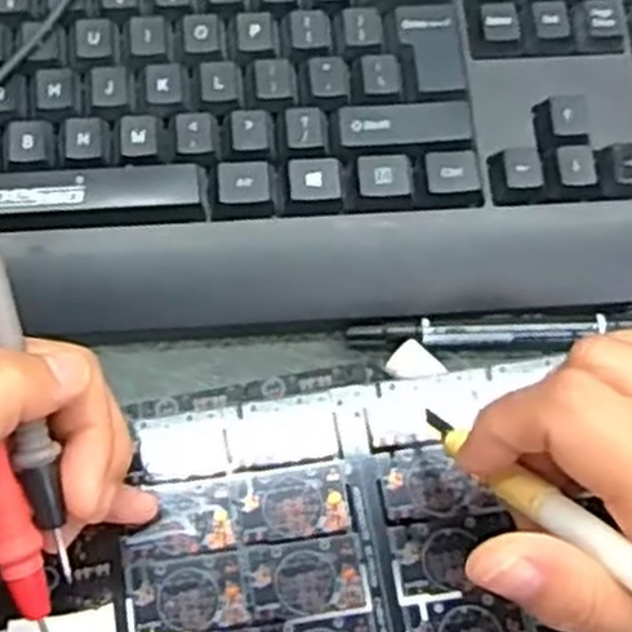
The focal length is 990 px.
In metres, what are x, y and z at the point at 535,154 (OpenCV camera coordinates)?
(0.076, -0.056, 0.355)

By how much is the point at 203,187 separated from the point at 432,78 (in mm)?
92

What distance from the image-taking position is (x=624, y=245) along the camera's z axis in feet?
1.195

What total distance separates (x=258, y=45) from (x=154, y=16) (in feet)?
0.129

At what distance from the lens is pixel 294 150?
0.347 meters

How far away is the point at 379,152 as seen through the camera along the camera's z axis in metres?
0.350

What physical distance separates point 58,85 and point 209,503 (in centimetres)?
15.4

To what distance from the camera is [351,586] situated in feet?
1.023

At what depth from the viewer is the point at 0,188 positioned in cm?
33.0

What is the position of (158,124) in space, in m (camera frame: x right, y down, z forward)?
(-0.056, -0.067, 0.344)

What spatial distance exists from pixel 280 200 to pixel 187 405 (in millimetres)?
77

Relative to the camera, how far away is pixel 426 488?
32.4cm

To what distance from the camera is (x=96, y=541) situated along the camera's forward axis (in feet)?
1.026

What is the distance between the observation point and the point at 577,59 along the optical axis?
0.374 metres

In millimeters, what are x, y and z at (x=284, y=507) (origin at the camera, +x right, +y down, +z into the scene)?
(-11, 62, 321)

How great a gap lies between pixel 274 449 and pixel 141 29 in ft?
0.513

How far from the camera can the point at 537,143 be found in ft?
1.186

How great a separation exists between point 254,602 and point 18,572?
8.0cm
